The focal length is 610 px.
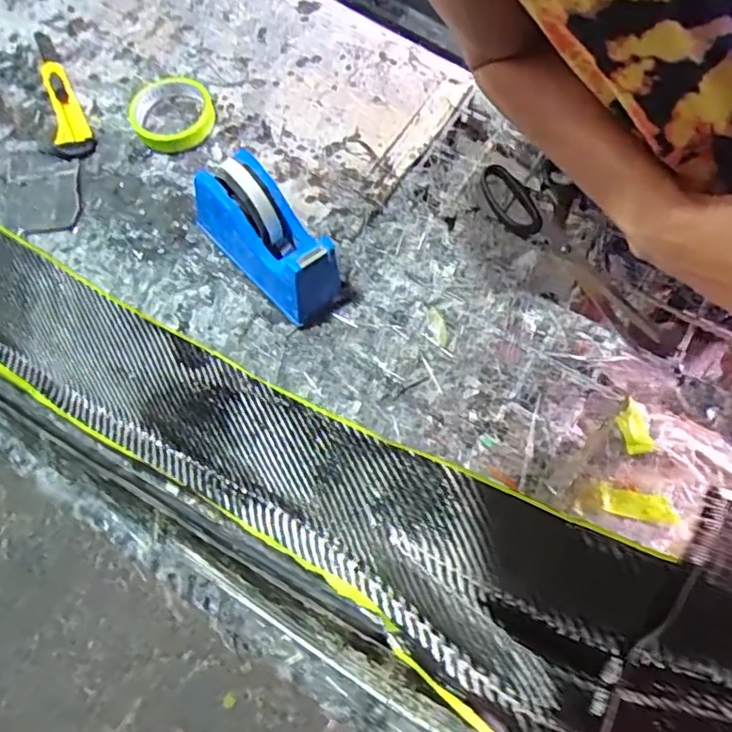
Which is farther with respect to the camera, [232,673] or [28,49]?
[232,673]

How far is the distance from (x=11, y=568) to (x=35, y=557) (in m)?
0.05

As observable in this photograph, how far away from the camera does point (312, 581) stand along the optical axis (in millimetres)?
415

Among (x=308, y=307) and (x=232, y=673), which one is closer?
(x=308, y=307)

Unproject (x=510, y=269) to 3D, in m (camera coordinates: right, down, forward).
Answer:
(0.146, -0.097, 0.612)

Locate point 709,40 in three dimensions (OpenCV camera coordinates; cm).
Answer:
(15.6, -14.8, 27.5)

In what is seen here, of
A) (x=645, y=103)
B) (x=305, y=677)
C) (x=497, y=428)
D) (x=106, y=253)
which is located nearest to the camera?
(x=645, y=103)

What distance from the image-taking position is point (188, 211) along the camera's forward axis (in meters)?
0.64

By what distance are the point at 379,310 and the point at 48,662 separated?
1093 millimetres

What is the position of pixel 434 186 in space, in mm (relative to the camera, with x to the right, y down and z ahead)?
(73, -193, 652)

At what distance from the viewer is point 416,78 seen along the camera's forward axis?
69.3 centimetres

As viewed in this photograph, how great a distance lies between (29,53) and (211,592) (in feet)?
2.15

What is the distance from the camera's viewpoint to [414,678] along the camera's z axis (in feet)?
1.23

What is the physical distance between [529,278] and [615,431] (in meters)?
0.23

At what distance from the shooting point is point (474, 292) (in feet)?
1.98

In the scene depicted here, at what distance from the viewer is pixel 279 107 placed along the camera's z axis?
68.4 cm

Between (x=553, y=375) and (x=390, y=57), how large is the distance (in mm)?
416

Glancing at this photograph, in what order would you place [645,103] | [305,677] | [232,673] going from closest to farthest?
[645,103] → [305,677] → [232,673]

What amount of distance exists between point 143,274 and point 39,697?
1037 millimetres

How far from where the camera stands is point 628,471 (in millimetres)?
415

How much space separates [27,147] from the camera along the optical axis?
0.66 meters

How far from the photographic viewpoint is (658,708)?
0.33m

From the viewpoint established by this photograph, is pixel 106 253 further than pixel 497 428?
Yes
